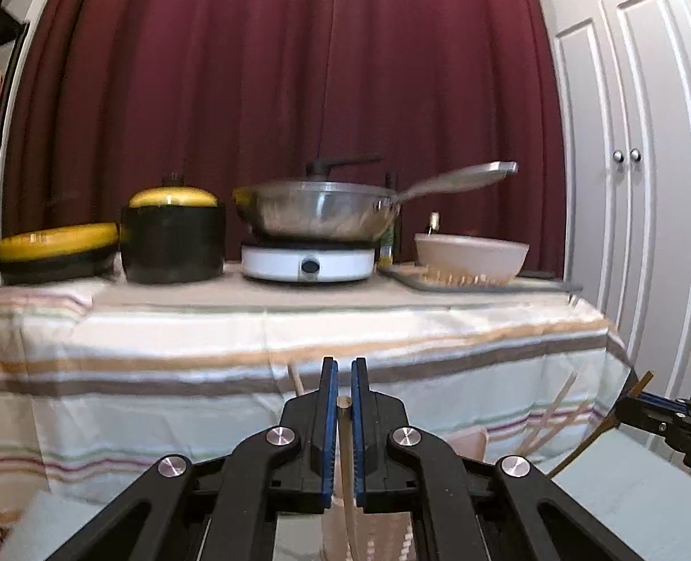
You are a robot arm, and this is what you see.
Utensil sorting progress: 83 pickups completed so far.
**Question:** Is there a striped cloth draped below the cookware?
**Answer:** Yes, there is.

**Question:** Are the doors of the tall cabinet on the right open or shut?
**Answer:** The cabinet doors are shut.

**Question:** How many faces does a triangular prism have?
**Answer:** A triangular prism has five faces.

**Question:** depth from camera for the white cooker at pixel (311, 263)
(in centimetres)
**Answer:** 53.8

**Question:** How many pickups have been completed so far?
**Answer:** 83 pickups

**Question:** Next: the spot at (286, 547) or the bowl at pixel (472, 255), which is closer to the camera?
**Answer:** spot at (286, 547)

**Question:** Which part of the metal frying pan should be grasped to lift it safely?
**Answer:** Handle

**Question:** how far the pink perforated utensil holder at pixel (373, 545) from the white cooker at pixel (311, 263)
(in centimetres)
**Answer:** 40.1

